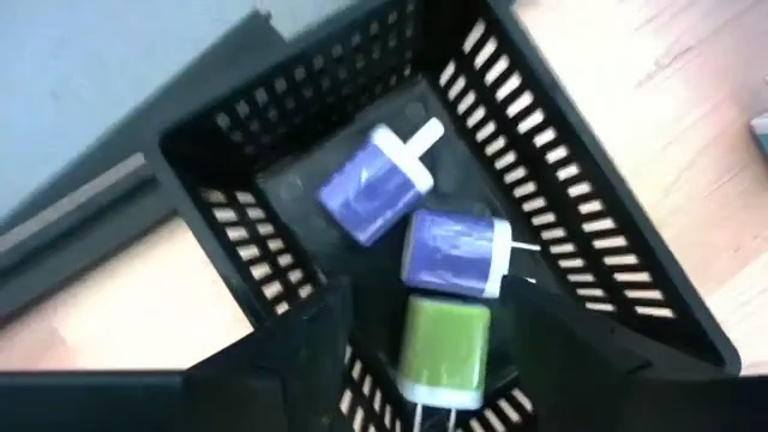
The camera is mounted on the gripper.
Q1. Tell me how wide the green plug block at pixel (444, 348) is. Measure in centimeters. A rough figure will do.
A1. 3 centimeters.

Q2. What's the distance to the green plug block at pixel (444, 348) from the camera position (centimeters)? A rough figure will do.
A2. 12 centimeters.

